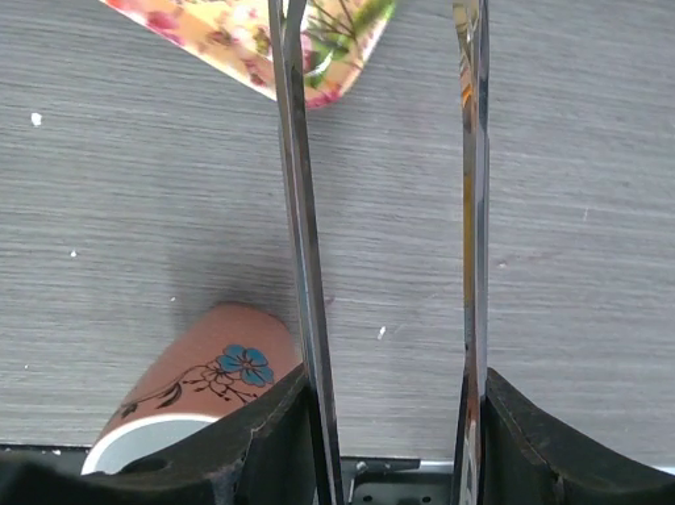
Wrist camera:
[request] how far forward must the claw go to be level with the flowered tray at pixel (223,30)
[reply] Estimated 136 millimetres.
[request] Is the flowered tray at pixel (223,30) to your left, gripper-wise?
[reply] yes
